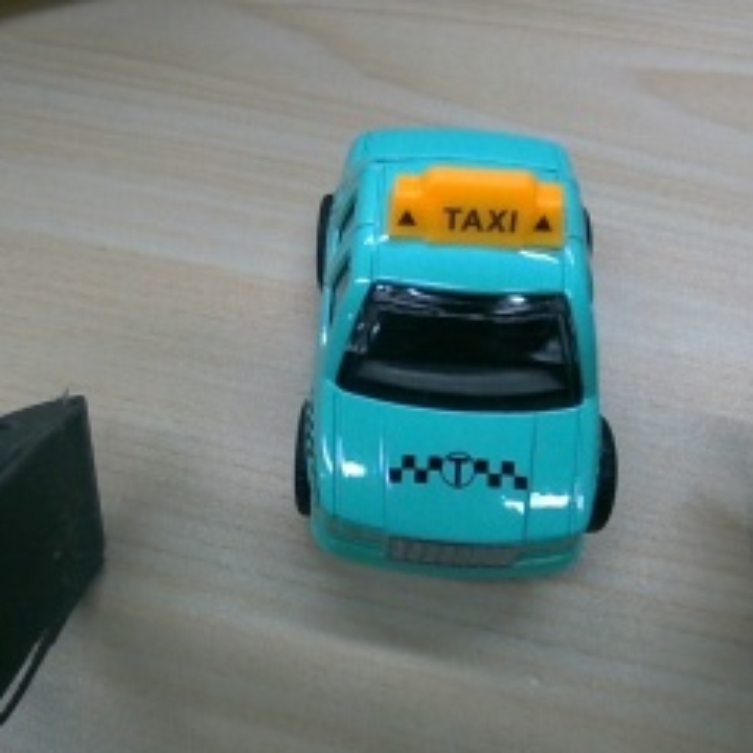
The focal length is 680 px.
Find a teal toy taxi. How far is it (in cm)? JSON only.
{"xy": [456, 450], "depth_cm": 7.9}
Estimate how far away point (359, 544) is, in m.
0.08
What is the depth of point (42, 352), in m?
0.11
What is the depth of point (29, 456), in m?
0.07
